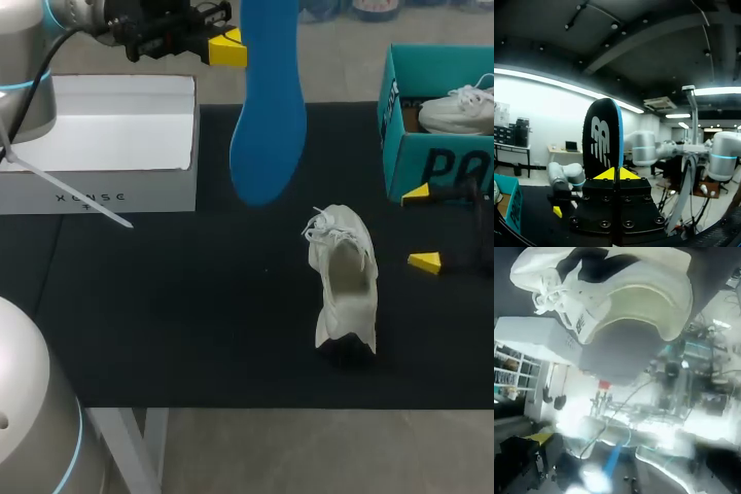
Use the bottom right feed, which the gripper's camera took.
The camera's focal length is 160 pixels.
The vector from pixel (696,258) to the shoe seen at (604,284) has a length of 13.8 cm.
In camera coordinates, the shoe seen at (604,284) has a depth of 14.7 cm.
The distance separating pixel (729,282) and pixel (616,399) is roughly 399.7 cm.
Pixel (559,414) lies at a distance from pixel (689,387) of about 403.9 cm.
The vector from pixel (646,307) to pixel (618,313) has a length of 3.3 cm.
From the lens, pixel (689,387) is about 207.4 cm away.
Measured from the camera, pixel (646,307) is 16.3 cm away.
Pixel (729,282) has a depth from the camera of 71.8 cm.
